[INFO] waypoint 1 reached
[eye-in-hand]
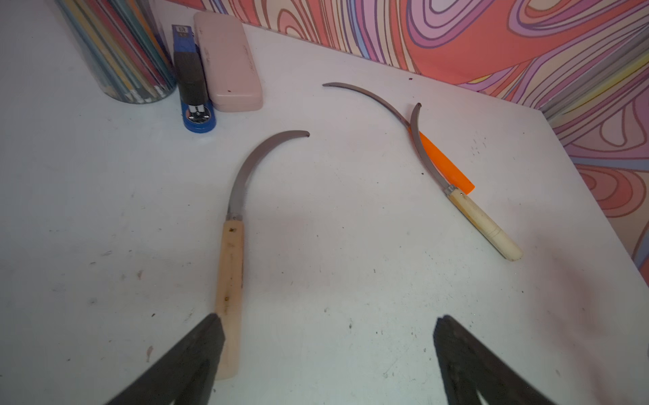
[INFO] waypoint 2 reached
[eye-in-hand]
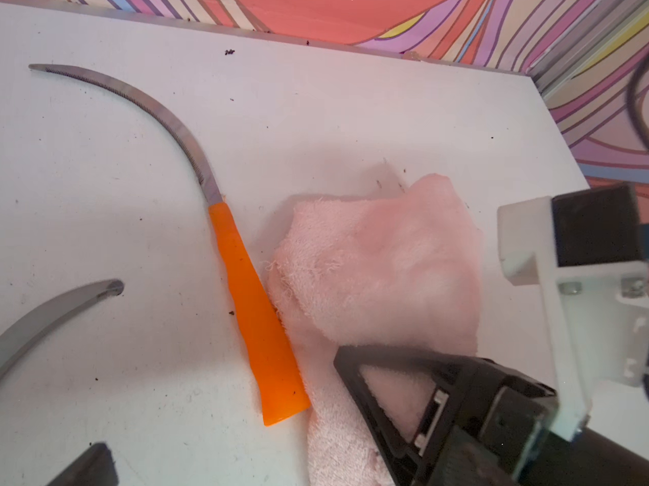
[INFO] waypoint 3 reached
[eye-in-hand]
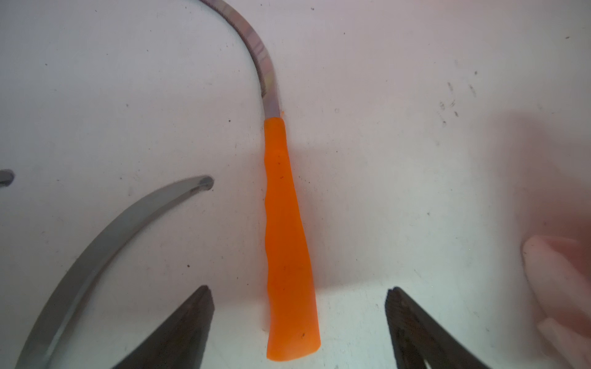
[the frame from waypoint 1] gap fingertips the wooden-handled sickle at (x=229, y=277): 146 mm
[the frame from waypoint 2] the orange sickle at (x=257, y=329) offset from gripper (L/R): left 13 mm
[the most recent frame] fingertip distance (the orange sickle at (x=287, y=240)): 38 mm
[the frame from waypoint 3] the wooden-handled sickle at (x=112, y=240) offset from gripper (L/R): left 117 mm
